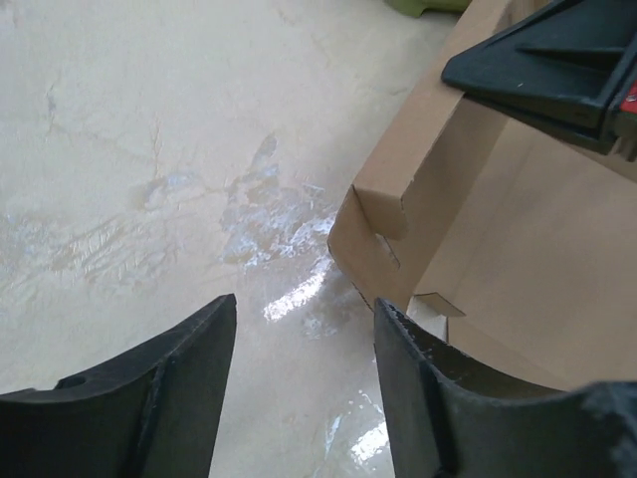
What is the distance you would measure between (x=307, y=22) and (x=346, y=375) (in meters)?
0.320

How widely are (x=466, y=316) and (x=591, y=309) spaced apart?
0.317 ft

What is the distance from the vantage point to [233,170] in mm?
319

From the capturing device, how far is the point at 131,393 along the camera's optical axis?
0.219 feet

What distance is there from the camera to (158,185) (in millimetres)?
312

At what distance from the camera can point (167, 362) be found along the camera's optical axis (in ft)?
0.277

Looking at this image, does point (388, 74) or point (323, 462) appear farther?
point (388, 74)

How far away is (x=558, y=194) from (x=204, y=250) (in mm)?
291

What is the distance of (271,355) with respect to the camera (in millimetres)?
279

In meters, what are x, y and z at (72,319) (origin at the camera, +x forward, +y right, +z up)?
(0.278, -0.183, -0.056)

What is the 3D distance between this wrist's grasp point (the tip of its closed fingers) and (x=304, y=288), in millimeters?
147

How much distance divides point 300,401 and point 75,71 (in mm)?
338

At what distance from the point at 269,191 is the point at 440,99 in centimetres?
16.0

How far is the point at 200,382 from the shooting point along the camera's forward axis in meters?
0.104

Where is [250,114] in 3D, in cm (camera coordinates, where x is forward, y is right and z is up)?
(33.5, -6.5, 11.1)

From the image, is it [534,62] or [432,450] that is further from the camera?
[534,62]

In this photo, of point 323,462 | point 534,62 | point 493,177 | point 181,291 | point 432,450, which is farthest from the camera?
point 493,177

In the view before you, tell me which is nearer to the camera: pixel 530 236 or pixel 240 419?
pixel 240 419

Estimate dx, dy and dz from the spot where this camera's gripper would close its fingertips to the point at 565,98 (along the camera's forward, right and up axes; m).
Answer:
(0.007, 0.106, 0.083)

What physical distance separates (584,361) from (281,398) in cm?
22.2

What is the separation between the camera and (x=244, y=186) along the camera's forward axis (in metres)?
0.316

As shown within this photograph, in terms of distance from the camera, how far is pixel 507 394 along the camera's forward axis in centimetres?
6.2

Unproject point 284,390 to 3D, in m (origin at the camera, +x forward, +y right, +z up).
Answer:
(0.273, -0.029, -0.105)

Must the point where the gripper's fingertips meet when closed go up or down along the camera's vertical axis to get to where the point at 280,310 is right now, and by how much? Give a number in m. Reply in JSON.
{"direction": "down", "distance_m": 0.026}

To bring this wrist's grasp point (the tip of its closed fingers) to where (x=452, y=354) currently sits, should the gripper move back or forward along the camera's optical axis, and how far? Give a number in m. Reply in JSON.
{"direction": "back", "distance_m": 0.056}

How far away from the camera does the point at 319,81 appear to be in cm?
34.9

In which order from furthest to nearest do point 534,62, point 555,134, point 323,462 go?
point 323,462, point 555,134, point 534,62
